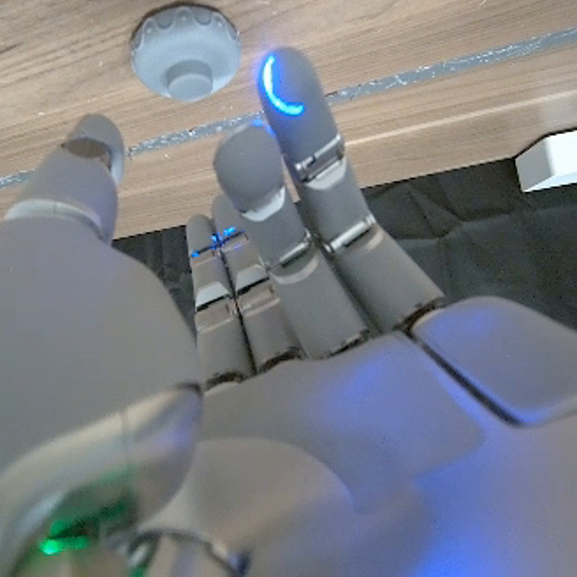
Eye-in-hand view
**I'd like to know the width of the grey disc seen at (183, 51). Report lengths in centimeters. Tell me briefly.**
The grey disc seen at (183, 51) is approximately 5.7 centimeters in width.

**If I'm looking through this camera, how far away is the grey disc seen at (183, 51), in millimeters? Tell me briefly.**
The range from the camera to the grey disc seen at (183, 51) is 200 millimeters.

